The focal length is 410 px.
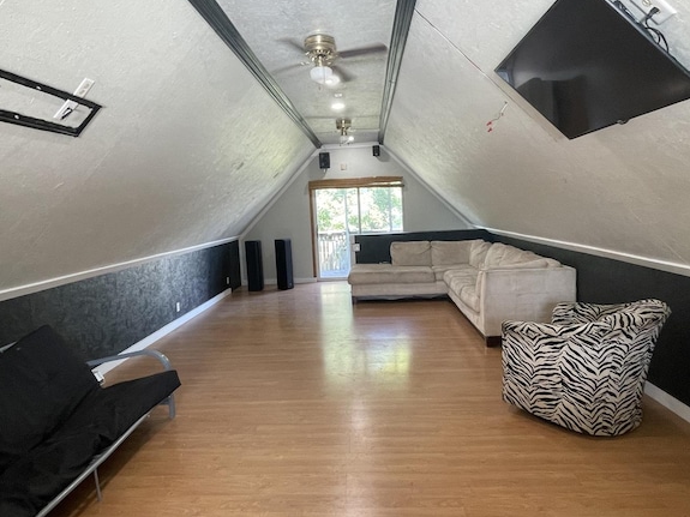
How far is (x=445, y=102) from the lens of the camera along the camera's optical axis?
313cm

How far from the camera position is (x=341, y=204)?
26.2 feet

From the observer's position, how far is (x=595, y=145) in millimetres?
2102

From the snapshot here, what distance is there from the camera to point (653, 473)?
2.09 m

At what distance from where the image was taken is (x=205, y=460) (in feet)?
7.81

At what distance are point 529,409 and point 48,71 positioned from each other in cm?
309

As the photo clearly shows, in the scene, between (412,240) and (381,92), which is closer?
(381,92)

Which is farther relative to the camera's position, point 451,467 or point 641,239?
point 641,239

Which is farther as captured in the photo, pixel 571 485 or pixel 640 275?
pixel 640 275

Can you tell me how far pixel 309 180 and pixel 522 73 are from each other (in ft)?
19.9

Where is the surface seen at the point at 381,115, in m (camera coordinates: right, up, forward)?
(0.46, 1.80, 5.17)

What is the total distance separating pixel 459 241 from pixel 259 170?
10.9 ft

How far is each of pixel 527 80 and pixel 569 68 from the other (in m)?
0.29

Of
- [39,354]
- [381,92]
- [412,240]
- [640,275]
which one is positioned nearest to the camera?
[39,354]

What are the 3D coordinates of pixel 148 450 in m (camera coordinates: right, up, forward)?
(-1.18, -1.15, 2.50)

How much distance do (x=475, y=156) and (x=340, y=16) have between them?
72.6 inches

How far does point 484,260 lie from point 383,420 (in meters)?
3.64

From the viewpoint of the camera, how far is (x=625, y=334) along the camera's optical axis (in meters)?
2.29

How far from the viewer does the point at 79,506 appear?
2034mm

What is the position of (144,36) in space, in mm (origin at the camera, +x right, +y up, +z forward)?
(-968, 1073, 1975)

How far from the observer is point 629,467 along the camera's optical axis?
214cm

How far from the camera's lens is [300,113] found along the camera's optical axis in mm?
4767

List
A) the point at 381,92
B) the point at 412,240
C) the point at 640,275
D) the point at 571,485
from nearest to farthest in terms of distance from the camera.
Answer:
the point at 571,485, the point at 640,275, the point at 381,92, the point at 412,240
